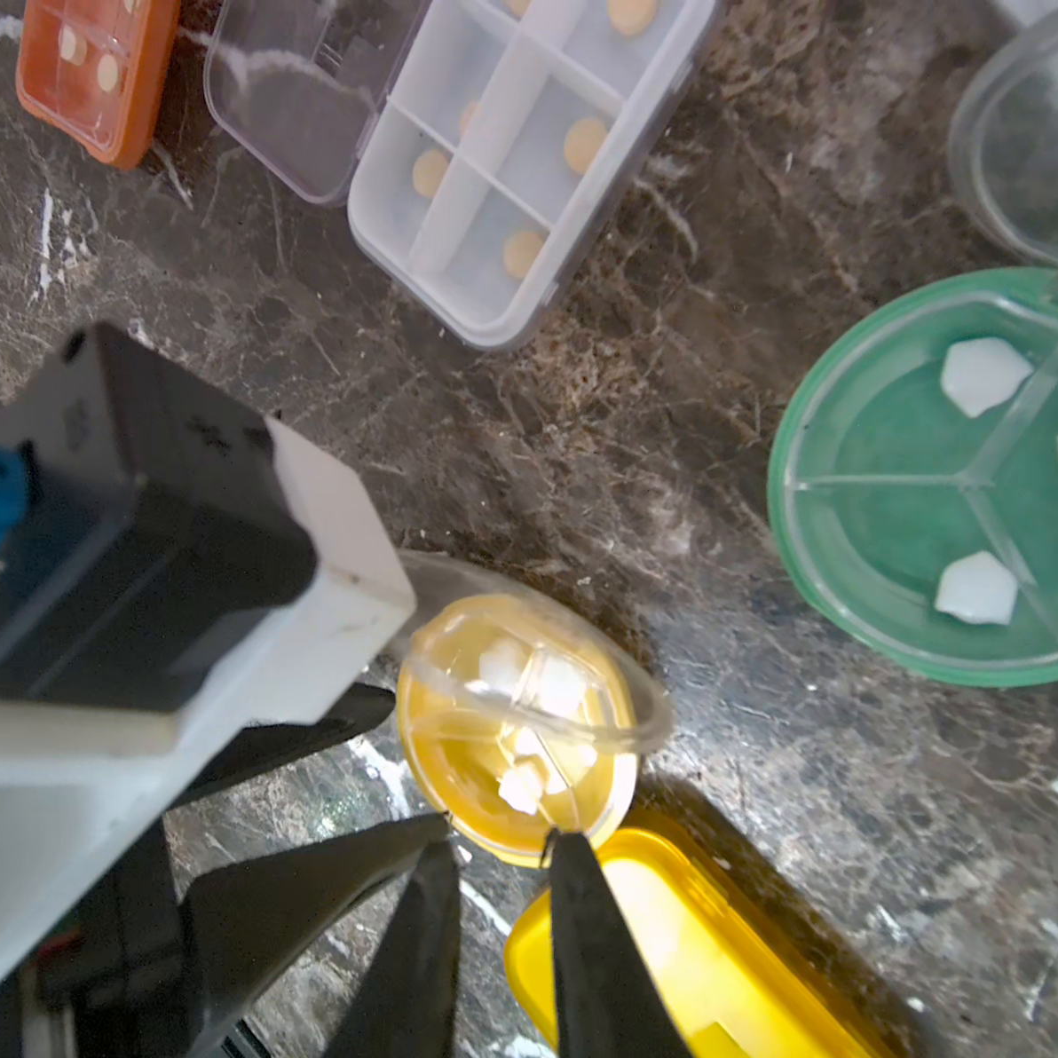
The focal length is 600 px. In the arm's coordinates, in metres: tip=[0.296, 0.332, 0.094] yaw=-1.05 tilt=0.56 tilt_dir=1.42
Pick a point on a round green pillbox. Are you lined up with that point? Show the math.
Round green pillbox: at (1010, 479)
Going straight down, the gripper lands at: (625, 702)
Error right in the image ≈ 0.076 m
Error up in the image ≈ 0.057 m
Image right, in the arm's axes = (cos(yaw), sin(yaw)) = (cos(-1.05), sin(-1.05)) = (0.498, -0.867)
Image up, in the arm's axes = (-sin(yaw), cos(yaw)) = (0.867, 0.498)
Move = error right · image right + error up · image up = 0.076 · (0.498, -0.867) + 0.057 · (0.867, 0.498) = (0.087, -0.038) m
Goal = tip + move = (0.296, 0.332) + (0.087, -0.038) = (0.383, 0.294) m
Distance to move = √(0.087² + (-0.038)²) = 0.095 m
Lined up (within 0.02 m)? 0.095 ≥ 0.02, so no
